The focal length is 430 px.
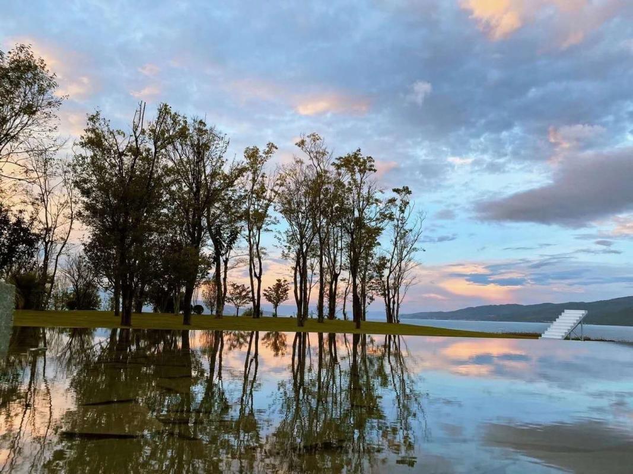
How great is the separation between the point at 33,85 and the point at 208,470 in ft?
113

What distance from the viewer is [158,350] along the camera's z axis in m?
17.1

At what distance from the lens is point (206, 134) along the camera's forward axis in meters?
41.4

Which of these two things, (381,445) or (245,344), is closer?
(381,445)

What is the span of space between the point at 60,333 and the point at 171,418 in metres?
19.7

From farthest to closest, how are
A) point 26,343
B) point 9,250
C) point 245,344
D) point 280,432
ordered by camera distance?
point 9,250, point 245,344, point 26,343, point 280,432

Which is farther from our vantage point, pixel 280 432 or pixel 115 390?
pixel 115 390

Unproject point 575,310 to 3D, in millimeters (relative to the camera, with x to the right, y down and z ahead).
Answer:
(28590, 8098, 47000)

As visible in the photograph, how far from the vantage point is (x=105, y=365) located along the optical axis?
12.5 meters

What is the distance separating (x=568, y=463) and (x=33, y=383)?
10234 mm

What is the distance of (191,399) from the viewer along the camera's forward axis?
8.56m

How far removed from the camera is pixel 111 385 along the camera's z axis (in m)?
9.57

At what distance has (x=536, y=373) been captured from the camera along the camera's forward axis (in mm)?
15164

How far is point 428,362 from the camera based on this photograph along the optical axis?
17.1 meters

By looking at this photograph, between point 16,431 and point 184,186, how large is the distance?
38515mm

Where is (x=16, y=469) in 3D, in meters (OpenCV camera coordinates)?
(-3.35, 2.59, 4.74)

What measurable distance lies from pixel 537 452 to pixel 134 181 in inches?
1337

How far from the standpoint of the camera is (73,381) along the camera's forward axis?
9719mm

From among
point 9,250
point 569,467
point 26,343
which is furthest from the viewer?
point 9,250

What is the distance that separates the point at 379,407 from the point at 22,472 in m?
6.05

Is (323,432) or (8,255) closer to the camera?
(323,432)

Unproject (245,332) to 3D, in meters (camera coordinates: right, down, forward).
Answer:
(-5.44, 7.28, 32.50)

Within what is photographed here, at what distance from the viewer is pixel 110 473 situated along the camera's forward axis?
15.4ft
